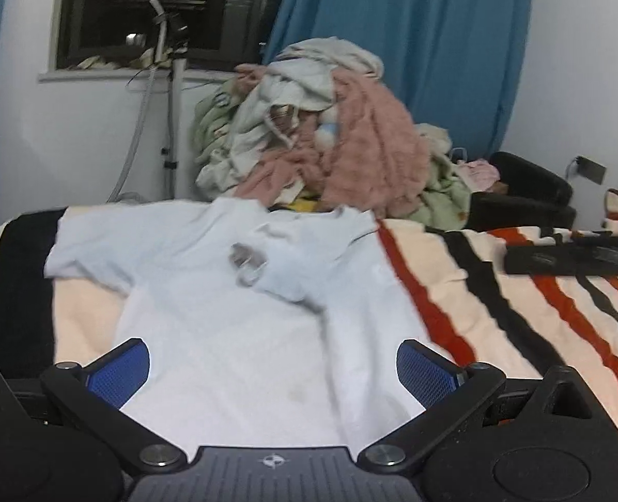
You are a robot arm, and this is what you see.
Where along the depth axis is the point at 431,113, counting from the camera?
About 183 cm
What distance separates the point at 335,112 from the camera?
About 120 cm
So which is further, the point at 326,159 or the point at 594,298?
The point at 326,159
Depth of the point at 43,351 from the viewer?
About 31 cm
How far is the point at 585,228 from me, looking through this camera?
About 149 cm
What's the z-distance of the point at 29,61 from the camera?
About 122 cm
